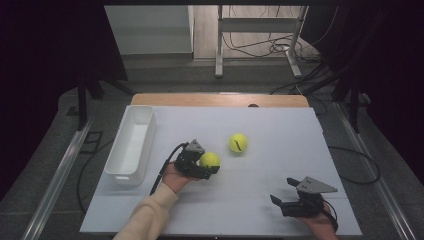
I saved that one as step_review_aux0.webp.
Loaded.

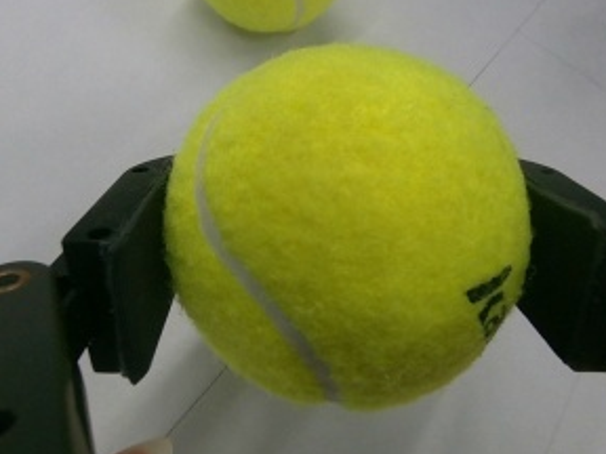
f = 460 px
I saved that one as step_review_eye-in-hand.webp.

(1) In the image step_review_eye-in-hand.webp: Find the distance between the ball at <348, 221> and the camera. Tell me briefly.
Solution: Estimated at 5.4 cm.
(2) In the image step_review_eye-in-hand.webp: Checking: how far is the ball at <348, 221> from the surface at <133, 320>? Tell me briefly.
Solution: Somewhere around 4.4 cm.
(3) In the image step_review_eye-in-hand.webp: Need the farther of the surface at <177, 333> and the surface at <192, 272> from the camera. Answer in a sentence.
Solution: That would be the surface at <177, 333>.
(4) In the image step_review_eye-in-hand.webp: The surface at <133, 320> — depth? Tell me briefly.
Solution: 7.7 cm, roughly.
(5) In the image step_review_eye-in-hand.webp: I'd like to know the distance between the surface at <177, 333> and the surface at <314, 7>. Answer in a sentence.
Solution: It comes to 12.9 cm.
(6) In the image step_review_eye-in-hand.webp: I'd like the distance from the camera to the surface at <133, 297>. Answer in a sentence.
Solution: I'd estimate 7.7 cm.
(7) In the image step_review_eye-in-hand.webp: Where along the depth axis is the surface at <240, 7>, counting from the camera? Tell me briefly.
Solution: Approximately 17.0 cm.
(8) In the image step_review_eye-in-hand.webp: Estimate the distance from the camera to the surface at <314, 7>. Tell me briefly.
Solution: 17.4 cm.
